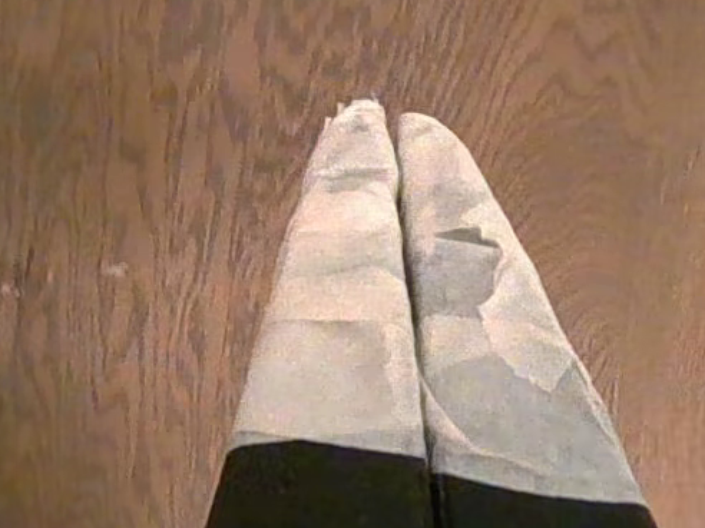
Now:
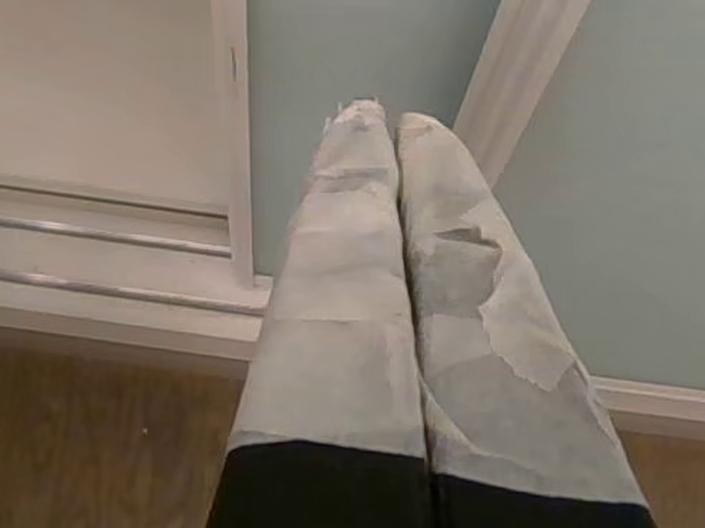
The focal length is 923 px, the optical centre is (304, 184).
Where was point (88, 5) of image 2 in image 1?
out of view
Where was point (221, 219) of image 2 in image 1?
out of view
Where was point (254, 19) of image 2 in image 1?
out of view
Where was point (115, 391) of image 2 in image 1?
out of view
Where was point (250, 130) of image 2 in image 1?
out of view
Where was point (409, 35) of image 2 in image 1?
out of view
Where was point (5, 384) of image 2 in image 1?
out of view
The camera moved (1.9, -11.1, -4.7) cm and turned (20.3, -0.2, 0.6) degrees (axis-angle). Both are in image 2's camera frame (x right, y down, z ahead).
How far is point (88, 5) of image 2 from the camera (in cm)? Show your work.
In image 1: out of view, so can't triangulate
Depth by eye ≈ 74.6 cm
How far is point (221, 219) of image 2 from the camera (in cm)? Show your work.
In image 1: out of view, so can't triangulate
Depth by eye ≈ 68.7 cm
